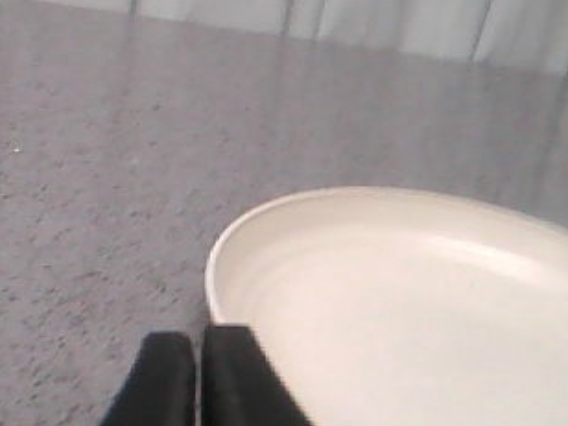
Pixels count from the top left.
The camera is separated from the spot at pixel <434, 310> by 377 mm.
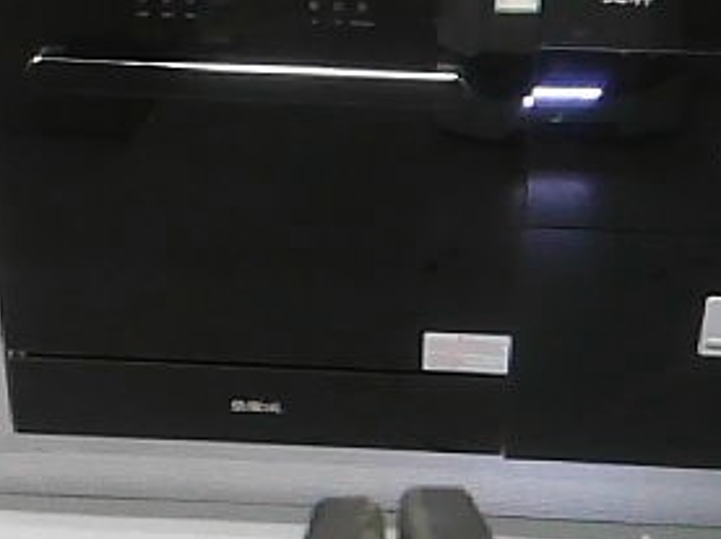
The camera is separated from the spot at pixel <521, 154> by 1350 mm.
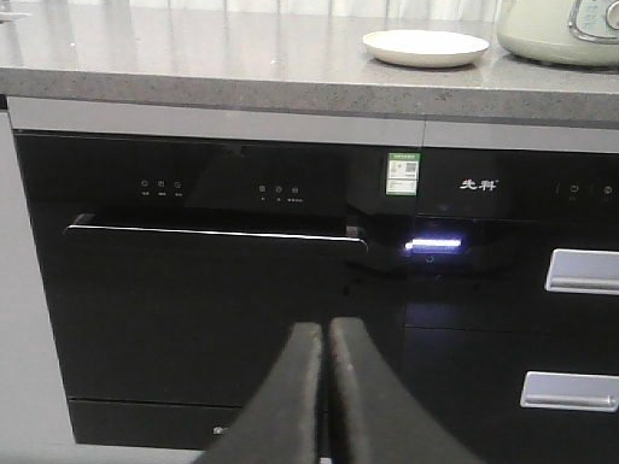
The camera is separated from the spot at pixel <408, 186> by 870 mm.
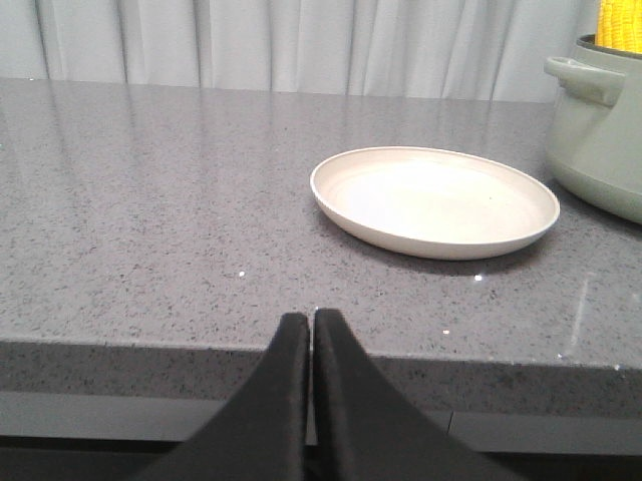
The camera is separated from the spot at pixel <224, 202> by 435 mm.
